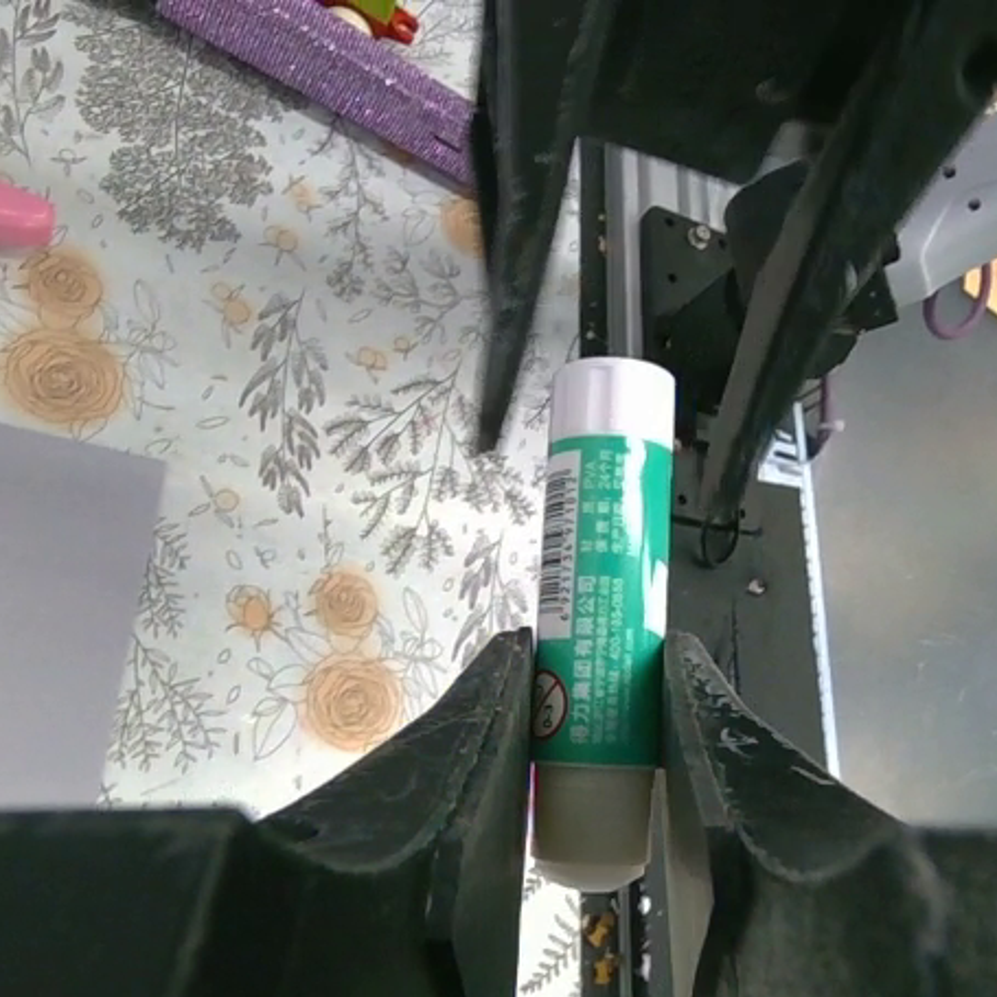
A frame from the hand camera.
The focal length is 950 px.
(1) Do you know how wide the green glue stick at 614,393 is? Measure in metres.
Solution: 0.018
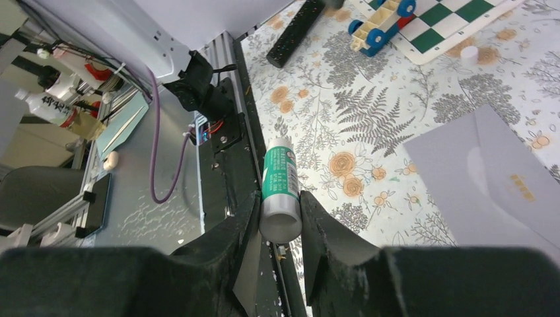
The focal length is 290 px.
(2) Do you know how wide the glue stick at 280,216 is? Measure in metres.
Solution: 0.018
